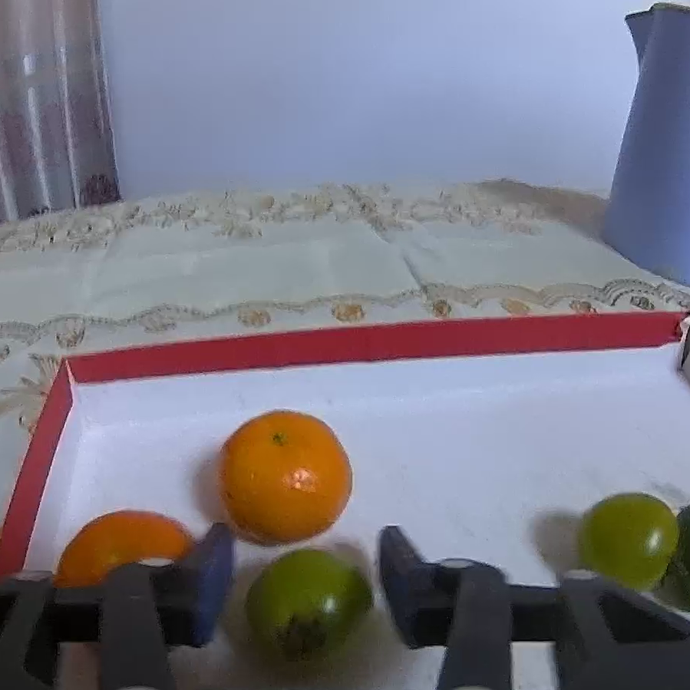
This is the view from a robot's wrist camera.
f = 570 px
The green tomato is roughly 3 cm across.
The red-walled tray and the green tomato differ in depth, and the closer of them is the green tomato.
